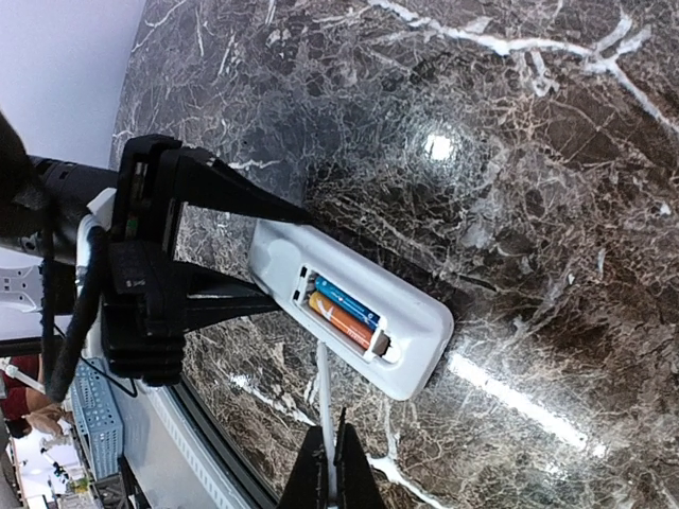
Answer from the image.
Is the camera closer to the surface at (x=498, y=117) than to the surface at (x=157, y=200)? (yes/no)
Yes.
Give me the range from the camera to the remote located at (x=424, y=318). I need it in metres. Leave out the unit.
0.143
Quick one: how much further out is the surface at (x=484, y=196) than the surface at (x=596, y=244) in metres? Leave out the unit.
0.031
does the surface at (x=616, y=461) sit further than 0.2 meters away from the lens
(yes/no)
No.
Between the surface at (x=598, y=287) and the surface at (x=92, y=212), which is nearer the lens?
surface at (x=598, y=287)
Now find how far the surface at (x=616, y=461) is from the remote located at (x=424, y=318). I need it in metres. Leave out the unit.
0.105
